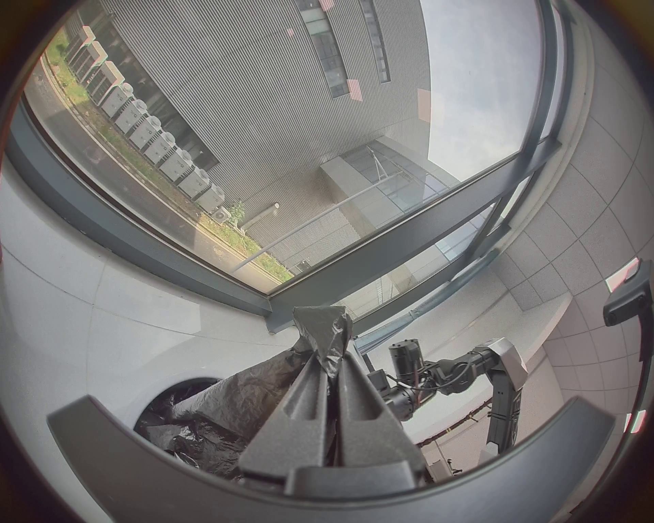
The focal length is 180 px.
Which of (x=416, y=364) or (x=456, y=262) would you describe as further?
(x=456, y=262)

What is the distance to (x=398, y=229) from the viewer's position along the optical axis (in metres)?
0.78

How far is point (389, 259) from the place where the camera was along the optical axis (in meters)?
0.74

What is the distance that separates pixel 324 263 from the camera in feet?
2.68

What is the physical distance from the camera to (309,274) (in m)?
0.81

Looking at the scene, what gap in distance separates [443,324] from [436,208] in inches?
102.62

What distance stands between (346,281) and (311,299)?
17.2 centimetres

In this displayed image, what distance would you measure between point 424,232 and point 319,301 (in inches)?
22.16

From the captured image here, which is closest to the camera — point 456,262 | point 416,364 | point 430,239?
point 416,364

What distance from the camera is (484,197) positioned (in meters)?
0.70

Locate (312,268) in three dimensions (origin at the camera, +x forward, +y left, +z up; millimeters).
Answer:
(820, 68, -34)

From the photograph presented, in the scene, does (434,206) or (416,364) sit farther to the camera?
(434,206)

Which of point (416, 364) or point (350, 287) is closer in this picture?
point (416, 364)

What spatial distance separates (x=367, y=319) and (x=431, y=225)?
5.152 ft

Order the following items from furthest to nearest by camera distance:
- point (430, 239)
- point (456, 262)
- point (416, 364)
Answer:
point (456, 262) → point (430, 239) → point (416, 364)

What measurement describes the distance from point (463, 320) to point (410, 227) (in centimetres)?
280.7

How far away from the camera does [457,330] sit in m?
2.43

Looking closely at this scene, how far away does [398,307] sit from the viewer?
2008mm

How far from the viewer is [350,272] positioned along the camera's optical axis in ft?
2.51

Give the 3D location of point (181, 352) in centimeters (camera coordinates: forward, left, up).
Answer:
(32.1, 35.1, -22.0)

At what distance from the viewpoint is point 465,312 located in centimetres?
248.3

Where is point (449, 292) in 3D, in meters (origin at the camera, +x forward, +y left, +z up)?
(2.448, -1.946, -0.489)

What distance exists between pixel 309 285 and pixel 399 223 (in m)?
0.50
